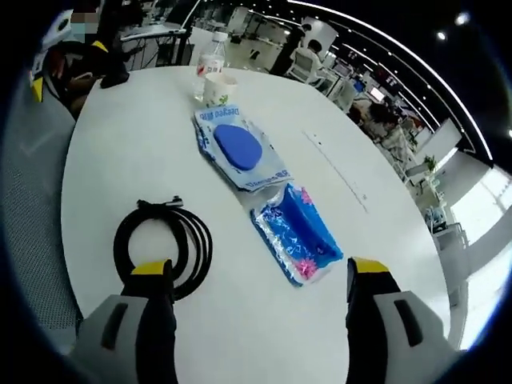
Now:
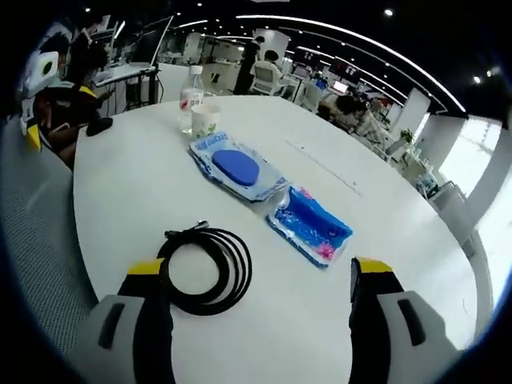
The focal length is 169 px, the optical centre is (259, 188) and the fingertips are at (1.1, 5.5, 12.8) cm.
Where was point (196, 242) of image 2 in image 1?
[165, 220]
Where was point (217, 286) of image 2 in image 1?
[173, 270]
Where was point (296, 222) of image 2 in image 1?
[283, 226]
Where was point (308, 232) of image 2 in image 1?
[293, 240]
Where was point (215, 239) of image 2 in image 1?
[184, 222]
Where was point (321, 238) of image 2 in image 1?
[306, 252]
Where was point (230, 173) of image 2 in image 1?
[228, 151]
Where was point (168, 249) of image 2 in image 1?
[135, 219]
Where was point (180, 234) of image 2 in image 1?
[150, 206]
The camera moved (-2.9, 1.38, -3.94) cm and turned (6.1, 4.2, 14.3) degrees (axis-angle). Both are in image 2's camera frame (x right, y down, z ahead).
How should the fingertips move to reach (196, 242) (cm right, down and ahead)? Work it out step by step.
Same point in image 1: (165, 220)
Lens distortion: too large to triangulate
Depth: about 20.9 cm
Right of the camera: about -8.5 cm
Down from the camera: about 7.3 cm
From the fingertips = (right, down, depth) - fingertips = (-8.5, 7.3, 20.9) - (1.1, 5.5, 12.8) = (-9.6, 1.8, 8.1) cm
Between the fingers? no
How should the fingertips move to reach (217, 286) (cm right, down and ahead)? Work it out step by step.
Same point in image 1: (173, 270)
Lens distortion: too large to triangulate
Depth: about 17.1 cm
Right of the camera: about -4.9 cm
Down from the camera: about 11.5 cm
From the fingertips = (right, down, depth) - fingertips = (-4.9, 11.5, 17.1) - (1.1, 5.5, 12.8) = (-6.0, 6.0, 4.3) cm
Between the fingers? no
